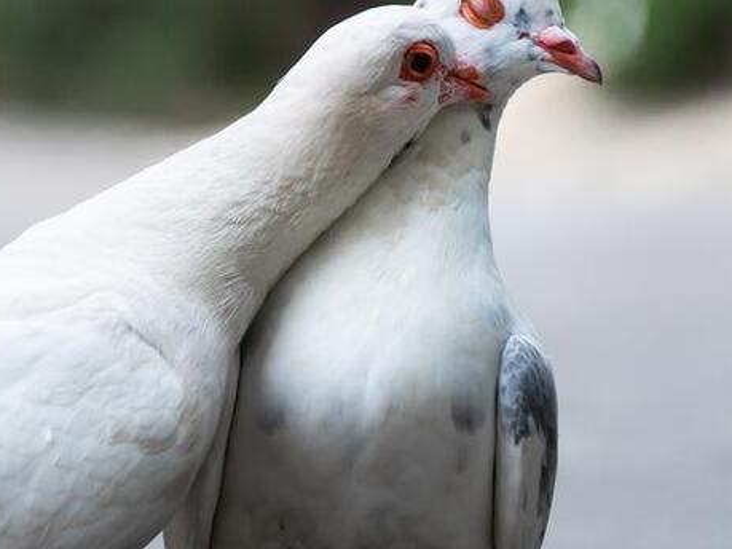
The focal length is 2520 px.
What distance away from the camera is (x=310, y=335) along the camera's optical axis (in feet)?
8.44

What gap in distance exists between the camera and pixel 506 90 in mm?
2666

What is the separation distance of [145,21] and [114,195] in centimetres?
1804

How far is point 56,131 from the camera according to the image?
19197mm

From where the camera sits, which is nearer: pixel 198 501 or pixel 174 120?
pixel 198 501

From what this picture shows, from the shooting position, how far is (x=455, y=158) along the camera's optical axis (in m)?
2.65

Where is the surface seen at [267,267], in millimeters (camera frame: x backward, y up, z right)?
(-2588, 7, -102)

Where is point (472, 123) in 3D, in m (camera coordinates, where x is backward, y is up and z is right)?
(-2.66, 0.16, 0.11)

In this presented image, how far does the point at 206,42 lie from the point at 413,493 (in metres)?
18.1

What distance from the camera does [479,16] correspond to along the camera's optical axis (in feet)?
8.71

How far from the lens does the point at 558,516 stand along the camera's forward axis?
5.57 m

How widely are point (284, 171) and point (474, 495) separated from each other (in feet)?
1.25

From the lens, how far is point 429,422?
252 centimetres

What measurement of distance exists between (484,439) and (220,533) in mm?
291

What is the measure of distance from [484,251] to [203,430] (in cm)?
40

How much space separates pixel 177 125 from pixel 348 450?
1744 cm

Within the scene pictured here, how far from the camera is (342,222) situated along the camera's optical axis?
2.66m

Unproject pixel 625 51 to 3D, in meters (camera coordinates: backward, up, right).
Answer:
(-16.81, 1.48, 1.73)

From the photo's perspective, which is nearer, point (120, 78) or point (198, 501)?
point (198, 501)

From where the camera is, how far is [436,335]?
8.36 ft

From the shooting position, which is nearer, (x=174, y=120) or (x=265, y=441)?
(x=265, y=441)
